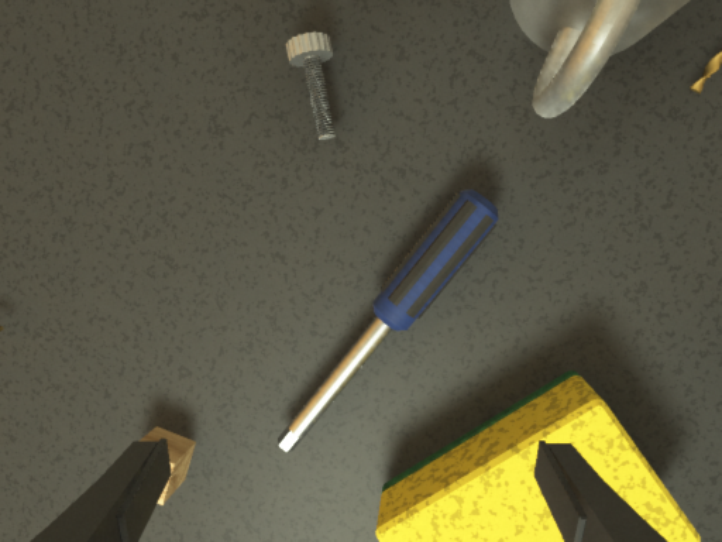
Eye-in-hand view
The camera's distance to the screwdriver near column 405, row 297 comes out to 8 inches.
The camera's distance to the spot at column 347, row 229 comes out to 9 inches.
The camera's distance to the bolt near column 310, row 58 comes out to 8 inches.
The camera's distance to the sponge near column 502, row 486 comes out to 8 inches.
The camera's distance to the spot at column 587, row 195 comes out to 8 inches.
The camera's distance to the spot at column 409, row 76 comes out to 9 inches.
